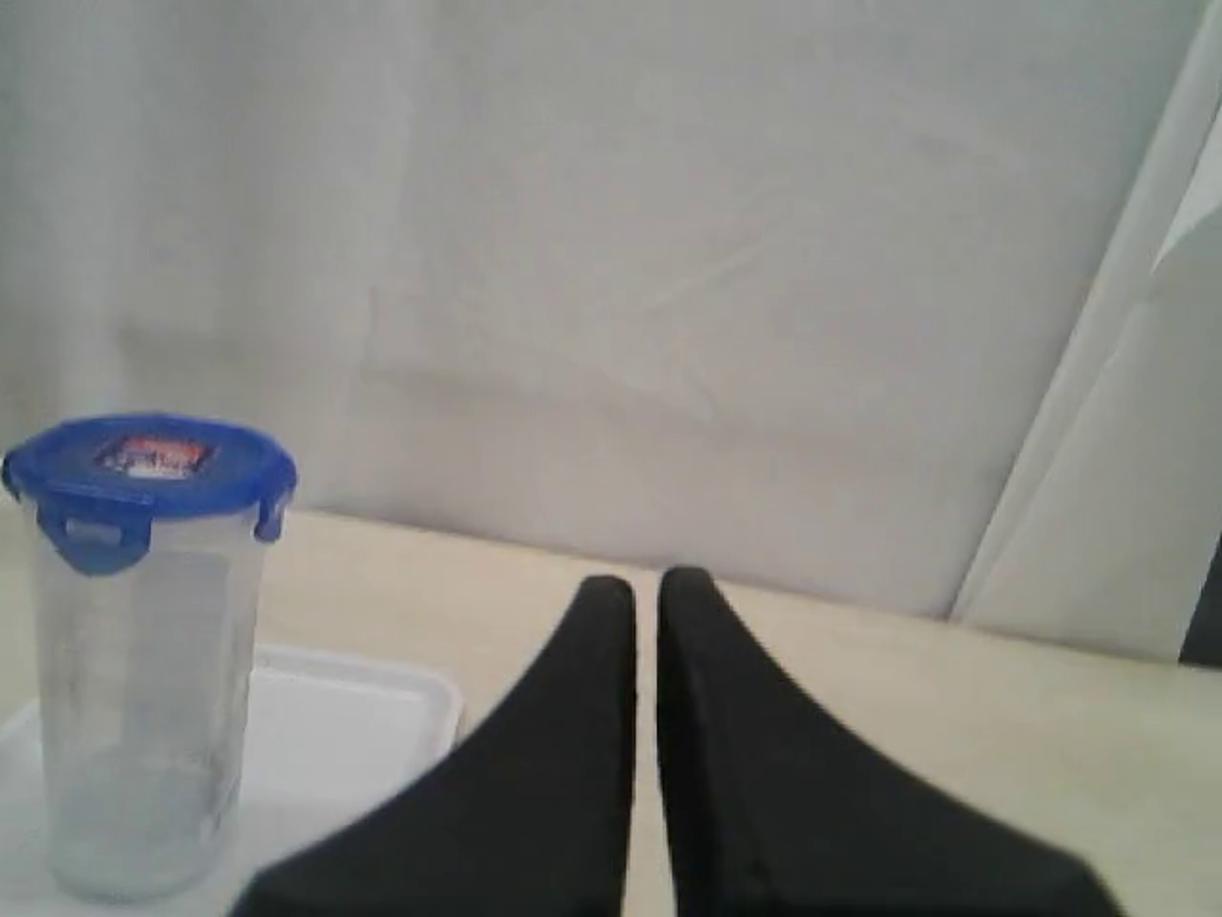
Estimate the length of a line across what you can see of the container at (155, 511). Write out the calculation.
Real size ≈ 18.8 cm
Opposite edges: (140, 416), (198, 875)
Size in pixels = √((198 - 140)² + (875 - 416)²) = 463 px
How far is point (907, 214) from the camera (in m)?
0.68
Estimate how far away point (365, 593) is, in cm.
64.1
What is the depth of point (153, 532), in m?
0.31
